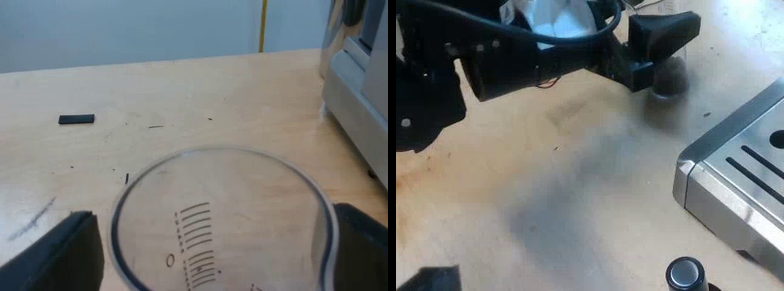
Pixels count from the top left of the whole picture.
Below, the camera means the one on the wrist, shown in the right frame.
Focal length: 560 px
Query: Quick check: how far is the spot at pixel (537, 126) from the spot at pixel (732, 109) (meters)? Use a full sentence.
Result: The distance separating the spot at pixel (537, 126) and the spot at pixel (732, 109) is roughly 0.192 meters.
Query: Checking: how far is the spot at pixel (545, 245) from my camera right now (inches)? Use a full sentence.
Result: The estimated depth of the spot at pixel (545, 245) from the camera is 18.7 inches.
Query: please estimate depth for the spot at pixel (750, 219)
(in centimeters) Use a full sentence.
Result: The camera is separated from the spot at pixel (750, 219) by 38.0 centimeters.
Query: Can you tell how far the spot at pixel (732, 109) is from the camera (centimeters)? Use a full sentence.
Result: The distance from the camera to the spot at pixel (732, 109) is 52.0 centimeters.
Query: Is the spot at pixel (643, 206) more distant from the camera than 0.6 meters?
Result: No.
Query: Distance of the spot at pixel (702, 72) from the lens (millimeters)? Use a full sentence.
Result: Along the camera's viewing axis, the spot at pixel (702, 72) is 563 millimeters out.
